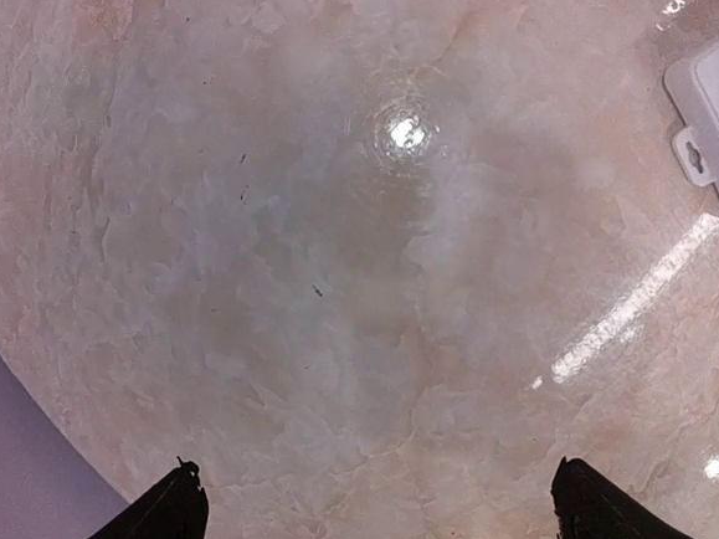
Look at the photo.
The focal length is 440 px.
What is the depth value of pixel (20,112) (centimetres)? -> The camera is 22.9 centimetres from pixel (20,112).
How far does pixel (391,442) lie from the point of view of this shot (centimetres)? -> It's roughly 22.1 centimetres from the lens.
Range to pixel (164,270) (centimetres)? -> It's roughly 22.7 centimetres from the lens.
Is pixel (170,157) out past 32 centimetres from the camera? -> No
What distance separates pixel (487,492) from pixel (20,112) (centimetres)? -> My estimate is 38.7 centimetres.
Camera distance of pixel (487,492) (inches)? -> Roughly 8.5 inches.
